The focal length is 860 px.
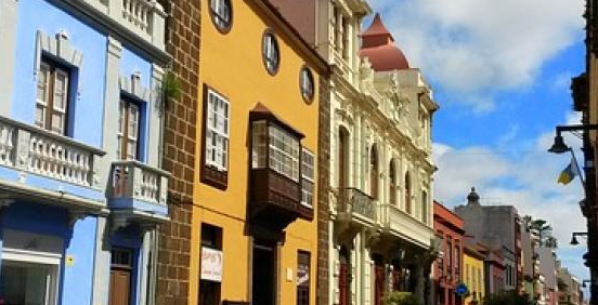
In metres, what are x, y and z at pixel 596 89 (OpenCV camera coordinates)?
(10.91, -2.32, 31.60)

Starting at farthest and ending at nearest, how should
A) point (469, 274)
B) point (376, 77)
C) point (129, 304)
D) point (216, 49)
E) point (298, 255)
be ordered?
point (469, 274) → point (376, 77) → point (298, 255) → point (216, 49) → point (129, 304)

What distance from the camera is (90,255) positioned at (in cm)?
1555

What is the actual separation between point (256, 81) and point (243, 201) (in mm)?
3386

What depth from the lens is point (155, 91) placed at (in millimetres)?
18062

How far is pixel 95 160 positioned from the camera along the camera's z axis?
15169 mm

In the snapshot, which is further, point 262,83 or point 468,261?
point 468,261

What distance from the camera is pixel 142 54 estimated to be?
17.7m

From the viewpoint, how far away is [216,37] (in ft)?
68.4

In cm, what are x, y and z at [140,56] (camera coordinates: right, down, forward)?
(-324, -196, 1763)

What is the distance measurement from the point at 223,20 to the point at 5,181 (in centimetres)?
985

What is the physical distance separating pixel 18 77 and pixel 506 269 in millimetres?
67996

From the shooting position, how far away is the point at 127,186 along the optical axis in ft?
52.8

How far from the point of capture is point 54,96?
1505 cm

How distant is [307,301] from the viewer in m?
26.8

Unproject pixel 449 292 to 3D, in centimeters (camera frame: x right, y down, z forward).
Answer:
(928, 868, 5316)

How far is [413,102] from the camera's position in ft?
148

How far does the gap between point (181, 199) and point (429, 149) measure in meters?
30.3

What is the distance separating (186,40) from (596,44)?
12171 mm

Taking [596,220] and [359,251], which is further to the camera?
[596,220]

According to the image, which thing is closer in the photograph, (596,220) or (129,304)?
(129,304)

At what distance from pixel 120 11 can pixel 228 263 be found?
23.5 ft

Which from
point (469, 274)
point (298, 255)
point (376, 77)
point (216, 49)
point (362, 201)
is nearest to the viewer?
point (216, 49)
